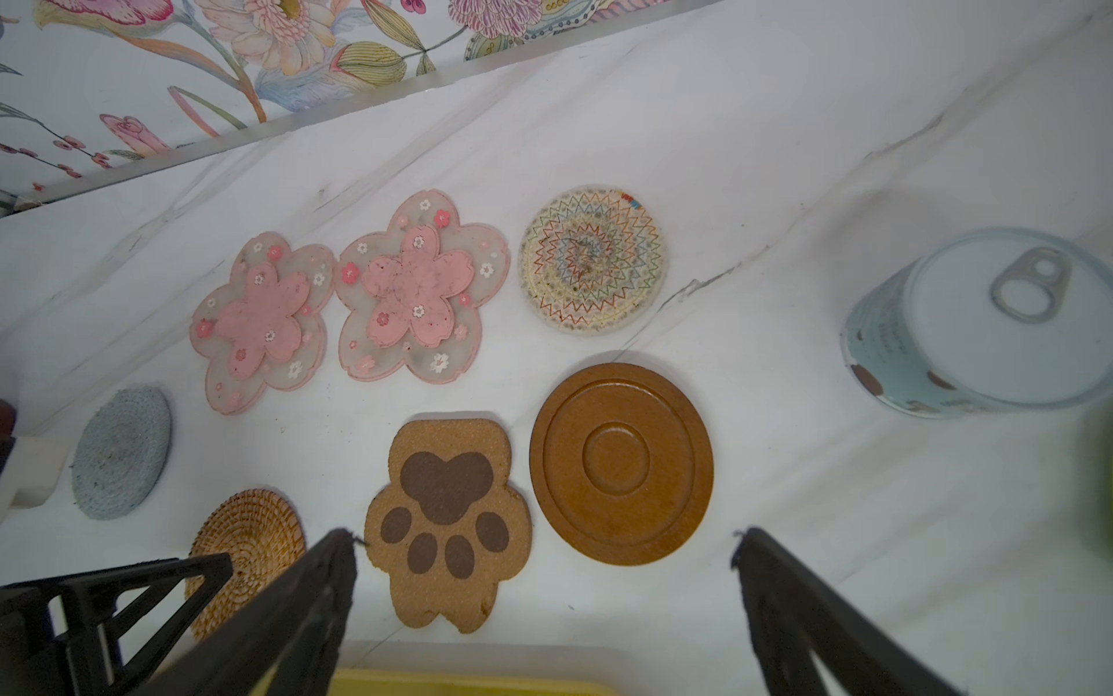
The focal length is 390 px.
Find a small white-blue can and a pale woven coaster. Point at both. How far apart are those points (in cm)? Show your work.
Small white-blue can: at (988, 325), depth ≈ 16.4 cm
Pale woven coaster: at (594, 260), depth ≈ 27.4 cm
Offset in the image plane ≈ 15.7 cm
Depth offset = 27.4 - 16.4 = 11.0 cm
Total distance = √(offset in the image plane² + depth offset²) = √(15.7² + 11.0²) = 19.2 cm
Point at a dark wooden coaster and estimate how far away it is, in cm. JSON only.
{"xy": [621, 464], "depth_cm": 23.7}
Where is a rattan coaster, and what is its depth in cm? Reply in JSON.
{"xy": [246, 542], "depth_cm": 29.0}
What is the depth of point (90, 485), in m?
0.342
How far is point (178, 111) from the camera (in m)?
0.425
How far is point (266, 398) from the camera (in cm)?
32.3
